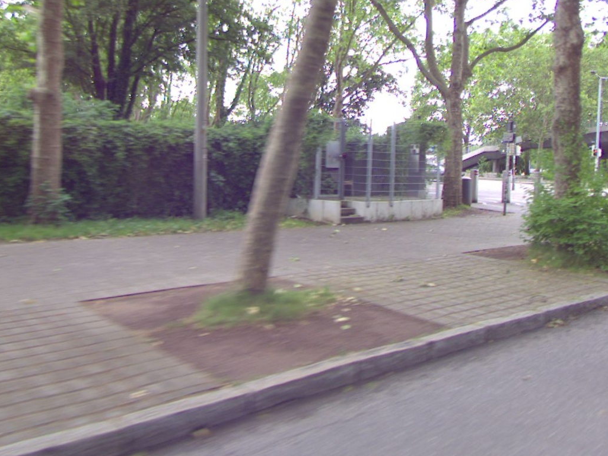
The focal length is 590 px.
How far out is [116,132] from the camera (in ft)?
42.0

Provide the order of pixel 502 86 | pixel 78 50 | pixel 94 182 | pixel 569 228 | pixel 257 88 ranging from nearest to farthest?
1. pixel 569 228
2. pixel 94 182
3. pixel 78 50
4. pixel 257 88
5. pixel 502 86

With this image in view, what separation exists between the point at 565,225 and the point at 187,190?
8310 mm

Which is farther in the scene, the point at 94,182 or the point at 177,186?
the point at 177,186

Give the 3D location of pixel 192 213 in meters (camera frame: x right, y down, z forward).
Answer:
(-2.69, -0.34, 14.02)

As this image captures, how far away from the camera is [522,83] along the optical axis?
200 feet

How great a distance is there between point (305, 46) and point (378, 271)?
13.0 ft

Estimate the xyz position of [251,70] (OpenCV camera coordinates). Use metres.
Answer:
(-4.77, -13.66, 51.89)

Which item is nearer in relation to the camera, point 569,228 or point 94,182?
point 569,228

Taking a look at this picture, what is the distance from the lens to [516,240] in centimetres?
1279

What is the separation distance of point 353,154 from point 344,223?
2035 mm

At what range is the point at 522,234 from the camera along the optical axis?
14046mm

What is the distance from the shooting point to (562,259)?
9.97m

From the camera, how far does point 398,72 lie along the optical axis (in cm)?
3880

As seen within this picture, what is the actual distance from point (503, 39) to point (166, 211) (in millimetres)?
17455

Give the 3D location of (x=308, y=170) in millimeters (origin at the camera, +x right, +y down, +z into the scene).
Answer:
(86, -1463, 15504)

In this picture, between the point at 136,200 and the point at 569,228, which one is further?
the point at 136,200

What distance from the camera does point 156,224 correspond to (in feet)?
39.1

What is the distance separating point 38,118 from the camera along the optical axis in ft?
35.5

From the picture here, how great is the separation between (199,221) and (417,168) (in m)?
6.77

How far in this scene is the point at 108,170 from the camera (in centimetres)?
1283

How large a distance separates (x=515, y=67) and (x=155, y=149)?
177 ft

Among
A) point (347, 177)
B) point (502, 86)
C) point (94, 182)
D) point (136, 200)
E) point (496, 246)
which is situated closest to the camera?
point (496, 246)
